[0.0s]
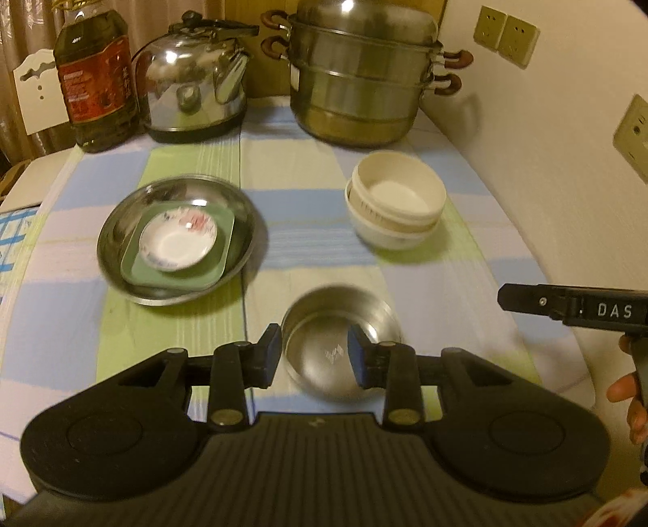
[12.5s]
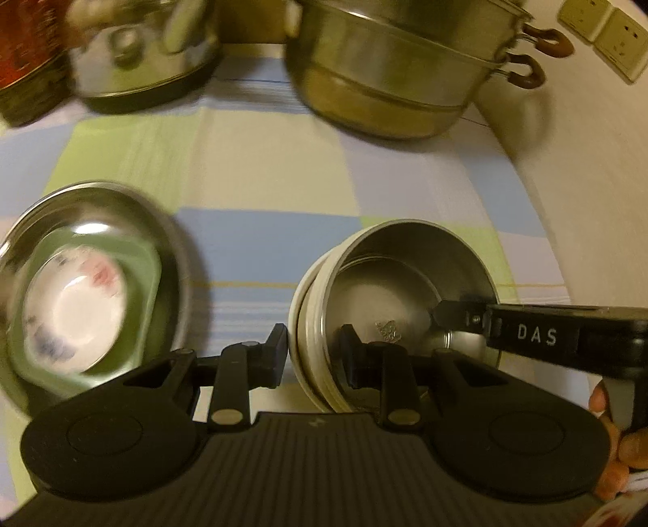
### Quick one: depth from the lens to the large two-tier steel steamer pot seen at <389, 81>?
approximately 251 millimetres

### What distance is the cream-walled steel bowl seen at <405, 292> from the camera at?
approximately 198 millimetres

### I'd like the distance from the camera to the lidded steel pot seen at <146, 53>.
approximately 231 millimetres

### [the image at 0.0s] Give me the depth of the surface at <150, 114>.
approximately 446 millimetres

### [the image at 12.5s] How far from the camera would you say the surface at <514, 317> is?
approximately 122 millimetres

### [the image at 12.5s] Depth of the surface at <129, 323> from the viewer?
approximately 190 millimetres

